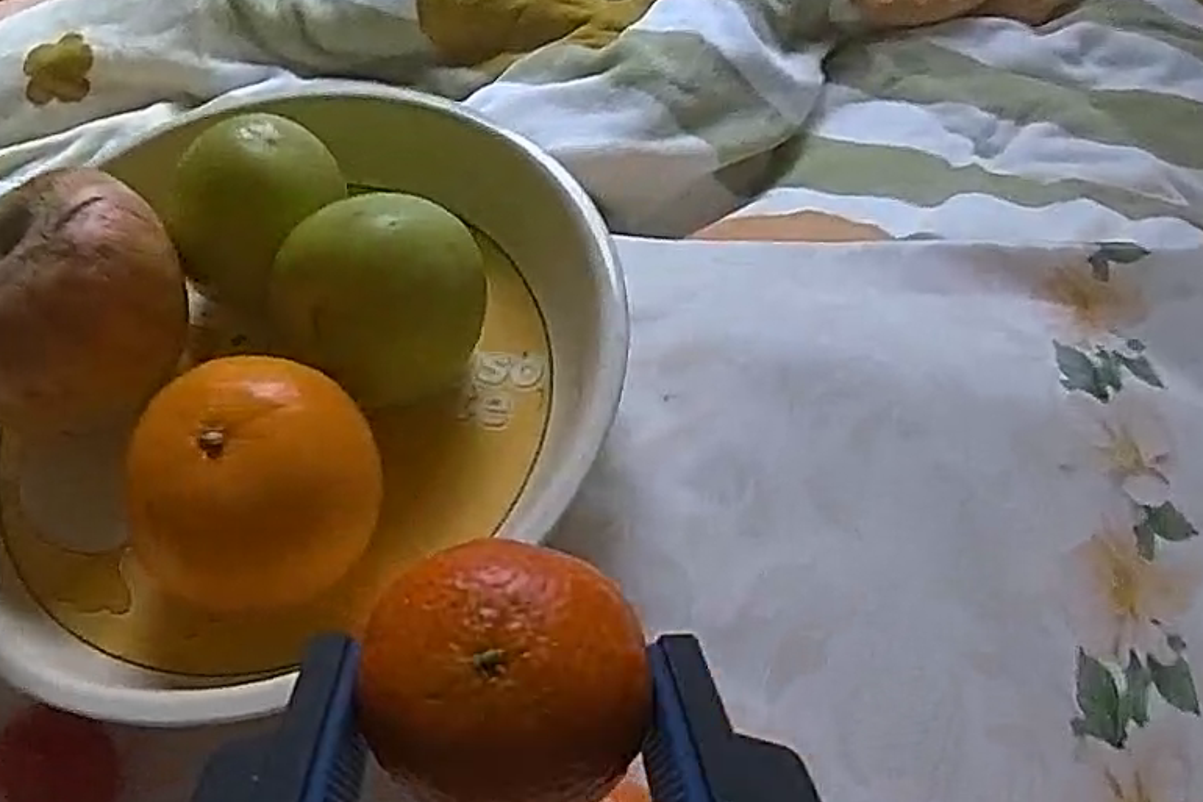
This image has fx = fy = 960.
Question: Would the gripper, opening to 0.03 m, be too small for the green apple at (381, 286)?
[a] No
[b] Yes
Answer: [b] Yes

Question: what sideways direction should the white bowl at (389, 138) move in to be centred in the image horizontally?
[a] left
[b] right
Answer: [b] right

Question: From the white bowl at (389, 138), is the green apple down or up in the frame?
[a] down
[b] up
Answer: [a] down

